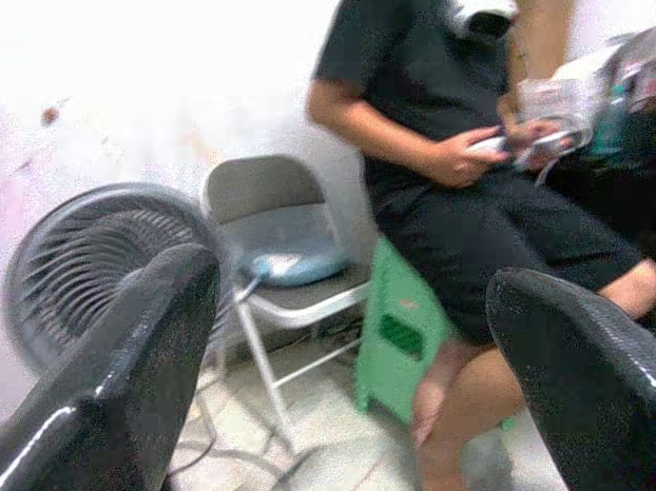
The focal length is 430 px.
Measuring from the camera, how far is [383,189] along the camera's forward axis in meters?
0.946

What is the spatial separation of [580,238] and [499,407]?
15.15 inches

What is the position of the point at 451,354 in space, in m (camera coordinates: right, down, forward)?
(0.261, 0.231, 0.901)

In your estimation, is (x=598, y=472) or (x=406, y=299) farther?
(x=406, y=299)

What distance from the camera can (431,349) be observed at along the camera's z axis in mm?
971

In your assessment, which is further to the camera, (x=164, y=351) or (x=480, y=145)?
(x=480, y=145)

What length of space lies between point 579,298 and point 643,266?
0.980m

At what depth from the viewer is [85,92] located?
106.6 cm

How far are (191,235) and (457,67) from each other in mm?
628

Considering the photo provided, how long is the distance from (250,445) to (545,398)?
118.7 cm

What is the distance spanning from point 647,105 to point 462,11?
733 millimetres

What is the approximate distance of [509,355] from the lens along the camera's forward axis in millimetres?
95

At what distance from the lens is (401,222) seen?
2.981ft

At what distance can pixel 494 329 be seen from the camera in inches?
4.11

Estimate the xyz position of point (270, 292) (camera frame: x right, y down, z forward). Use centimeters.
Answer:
(-15.1, 12.3, 112.3)

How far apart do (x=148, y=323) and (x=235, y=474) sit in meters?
1.136

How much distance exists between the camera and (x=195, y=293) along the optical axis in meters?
0.083

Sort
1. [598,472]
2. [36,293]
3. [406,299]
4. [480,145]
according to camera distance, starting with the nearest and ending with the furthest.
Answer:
[598,472], [36,293], [480,145], [406,299]

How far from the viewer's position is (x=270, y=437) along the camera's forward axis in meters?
1.149

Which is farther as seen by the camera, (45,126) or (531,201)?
(45,126)

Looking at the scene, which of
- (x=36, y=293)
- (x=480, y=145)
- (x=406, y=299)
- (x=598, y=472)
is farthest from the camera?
(x=406, y=299)

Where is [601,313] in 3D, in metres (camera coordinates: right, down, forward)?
(0.046, 0.011, 0.071)

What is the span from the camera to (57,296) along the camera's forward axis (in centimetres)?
51.3
